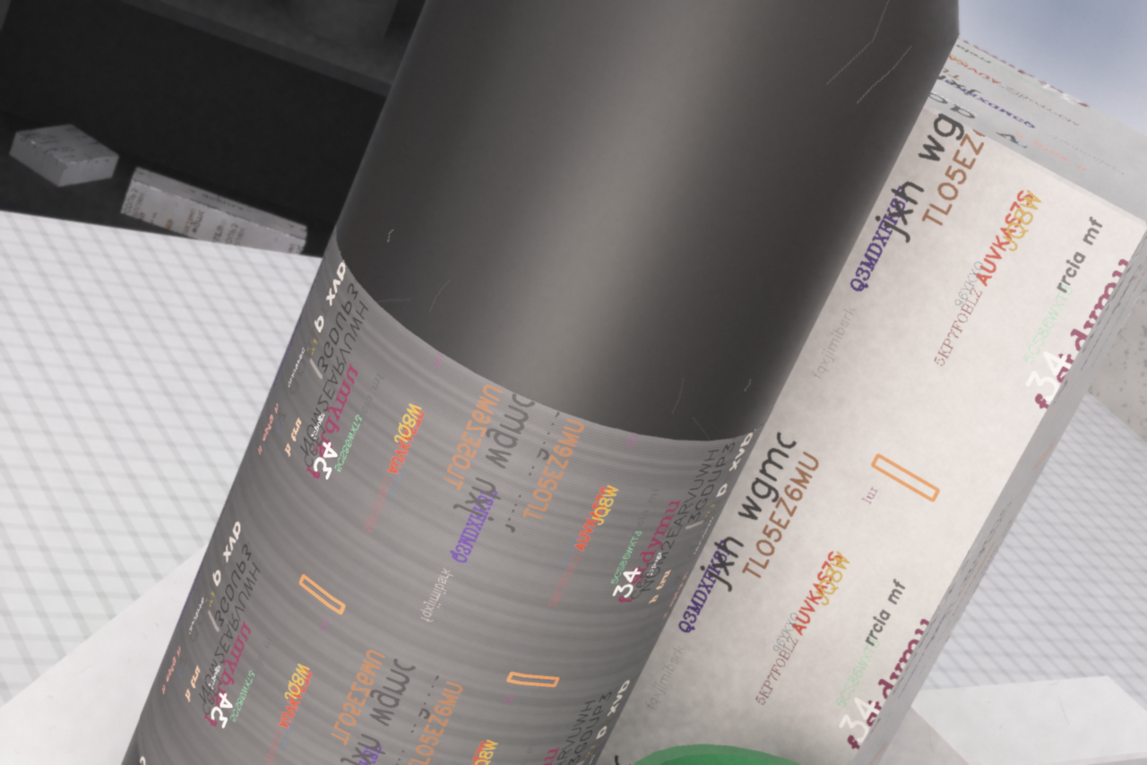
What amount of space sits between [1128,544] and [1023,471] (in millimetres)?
1178

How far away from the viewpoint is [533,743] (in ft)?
1.422

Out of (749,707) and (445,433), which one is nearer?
(445,433)

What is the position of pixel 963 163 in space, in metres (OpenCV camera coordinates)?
(0.076, -0.043, 0.458)

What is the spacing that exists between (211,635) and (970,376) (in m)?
0.157

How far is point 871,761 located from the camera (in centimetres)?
54.9

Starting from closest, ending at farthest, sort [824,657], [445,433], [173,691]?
[445,433]
[173,691]
[824,657]

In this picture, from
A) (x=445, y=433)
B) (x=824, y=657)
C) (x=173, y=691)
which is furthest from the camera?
(x=824, y=657)

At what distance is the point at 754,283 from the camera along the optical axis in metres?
0.395

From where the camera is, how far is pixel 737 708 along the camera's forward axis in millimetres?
505

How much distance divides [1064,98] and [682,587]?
151 millimetres

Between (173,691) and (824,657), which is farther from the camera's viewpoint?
(824,657)

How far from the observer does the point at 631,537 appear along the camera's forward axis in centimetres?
41.5

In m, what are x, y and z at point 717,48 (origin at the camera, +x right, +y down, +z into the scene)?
(0.023, -0.053, 0.371)

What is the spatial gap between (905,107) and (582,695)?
123 mm

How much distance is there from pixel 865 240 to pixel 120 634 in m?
0.215

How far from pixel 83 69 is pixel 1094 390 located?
1216 mm

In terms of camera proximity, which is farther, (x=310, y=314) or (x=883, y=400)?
(x=883, y=400)

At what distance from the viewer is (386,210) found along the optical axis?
0.406m

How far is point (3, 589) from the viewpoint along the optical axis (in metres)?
1.041

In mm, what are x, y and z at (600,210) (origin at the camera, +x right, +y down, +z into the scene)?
(4, -28, 383)

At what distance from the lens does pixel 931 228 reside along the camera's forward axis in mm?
463

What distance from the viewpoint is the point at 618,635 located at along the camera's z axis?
430 millimetres
